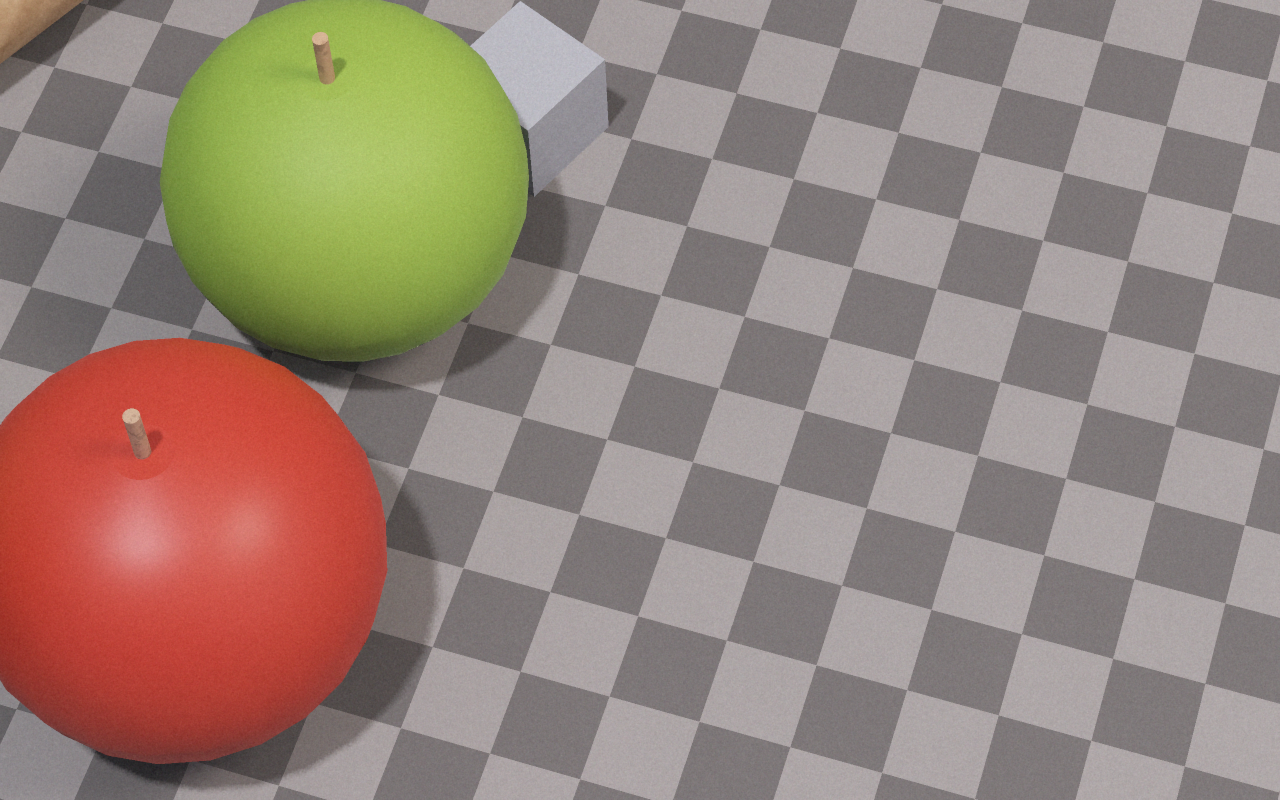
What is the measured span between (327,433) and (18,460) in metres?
0.045

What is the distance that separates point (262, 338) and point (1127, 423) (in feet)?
0.471

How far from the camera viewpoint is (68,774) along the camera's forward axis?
0.486m

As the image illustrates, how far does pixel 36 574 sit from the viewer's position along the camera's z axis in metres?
0.444

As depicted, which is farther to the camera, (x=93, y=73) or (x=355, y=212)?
(x=93, y=73)

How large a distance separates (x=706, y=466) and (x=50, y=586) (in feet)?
0.389

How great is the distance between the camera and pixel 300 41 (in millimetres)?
491

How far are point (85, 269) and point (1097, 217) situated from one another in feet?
0.575

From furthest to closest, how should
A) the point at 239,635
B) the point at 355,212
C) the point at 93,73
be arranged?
the point at 93,73
the point at 355,212
the point at 239,635

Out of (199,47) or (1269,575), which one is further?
(199,47)

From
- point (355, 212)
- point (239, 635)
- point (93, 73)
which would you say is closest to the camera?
point (239, 635)

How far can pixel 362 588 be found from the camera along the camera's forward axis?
1.510ft

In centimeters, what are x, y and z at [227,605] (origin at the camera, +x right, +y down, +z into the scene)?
(-5.9, 2.9, 44.3)

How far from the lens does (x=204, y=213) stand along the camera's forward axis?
48.8cm

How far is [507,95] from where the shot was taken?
1.730ft

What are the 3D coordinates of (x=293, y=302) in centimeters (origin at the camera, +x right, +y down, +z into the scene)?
(-5.5, -1.5, 48.9)

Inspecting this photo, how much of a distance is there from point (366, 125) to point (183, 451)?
66 millimetres

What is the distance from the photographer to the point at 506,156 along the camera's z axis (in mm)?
496

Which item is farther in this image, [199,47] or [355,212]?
[199,47]

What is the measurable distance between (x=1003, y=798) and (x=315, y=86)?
154mm

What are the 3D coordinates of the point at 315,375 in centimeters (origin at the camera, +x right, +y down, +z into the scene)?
(-5.5, -0.4, 52.2)

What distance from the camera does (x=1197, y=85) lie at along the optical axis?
0.549m

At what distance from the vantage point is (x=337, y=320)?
1.609 feet
